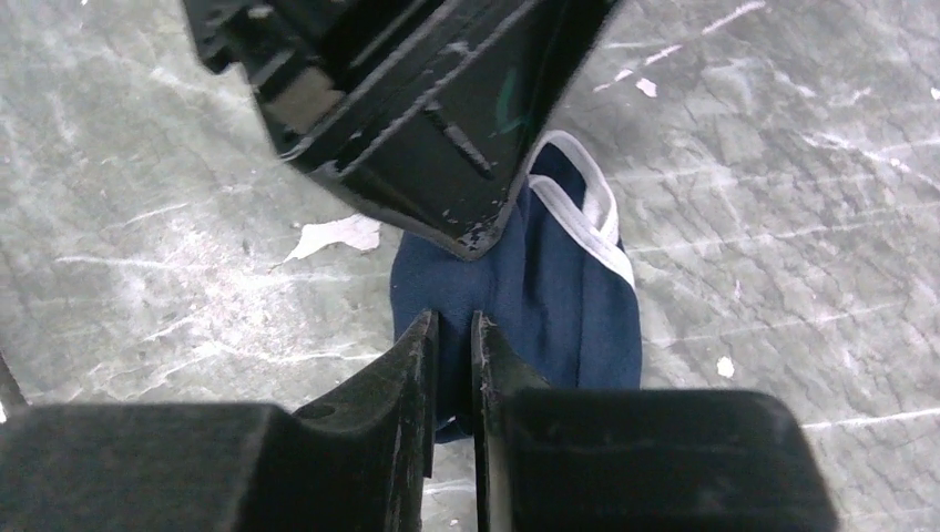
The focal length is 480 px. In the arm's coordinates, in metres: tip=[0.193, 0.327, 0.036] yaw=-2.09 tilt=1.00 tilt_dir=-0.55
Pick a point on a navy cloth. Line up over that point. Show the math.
Navy cloth: at (557, 299)
Spot straight below the gripper: (460, 324)
Gap right in the image ≈ 0.034 m
Gap up in the image ≈ 0.009 m
Image right, in the arm's axes = (cos(yaw), sin(yaw)) = (cos(-2.09), sin(-2.09)) = (-0.496, -0.868)
Image up, in the arm's axes = (-sin(yaw), cos(yaw)) = (0.868, -0.496)
Move = gap right × image right + gap up × image up = 0.034 × (-0.496, -0.868) + 0.009 × (0.868, -0.496) = (-0.009, -0.034) m
Target = tip + move = (0.193, 0.327) + (-0.009, -0.034) = (0.184, 0.293) m
Length of the move = √((-0.009)² + (-0.034)²) = 0.035 m
Already lined up (within 0.02 m)? 0.035 ≥ 0.02, so no
